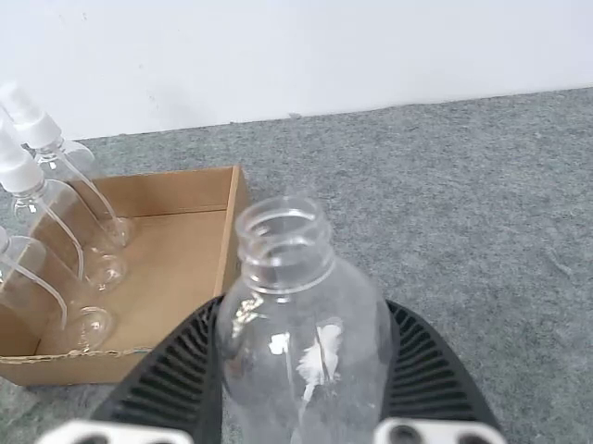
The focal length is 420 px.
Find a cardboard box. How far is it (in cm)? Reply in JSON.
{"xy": [180, 254], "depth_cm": 34.8}
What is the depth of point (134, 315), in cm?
31.9
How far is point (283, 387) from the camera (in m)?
0.102
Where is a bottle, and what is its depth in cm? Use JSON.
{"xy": [303, 323], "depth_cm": 10.1}
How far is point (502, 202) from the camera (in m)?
0.356
